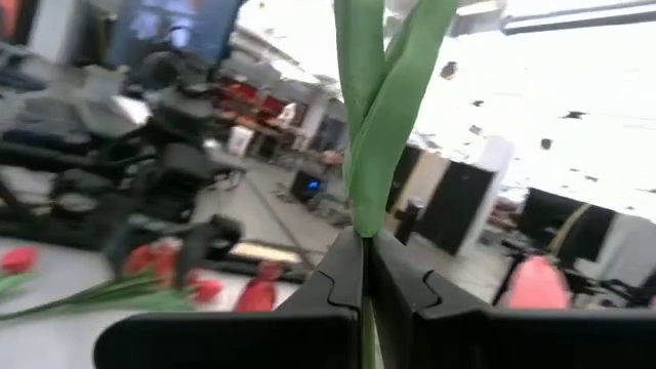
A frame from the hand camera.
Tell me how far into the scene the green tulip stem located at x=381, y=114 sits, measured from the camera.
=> 0.1 meters.
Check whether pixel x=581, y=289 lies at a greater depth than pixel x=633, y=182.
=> Nope.
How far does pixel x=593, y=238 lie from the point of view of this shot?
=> 2.5 meters.
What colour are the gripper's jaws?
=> black
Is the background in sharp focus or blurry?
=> blurry
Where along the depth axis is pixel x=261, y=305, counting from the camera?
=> 0.5 meters.
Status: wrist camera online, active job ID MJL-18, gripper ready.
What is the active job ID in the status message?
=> MJL-18
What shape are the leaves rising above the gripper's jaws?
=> long and narrow
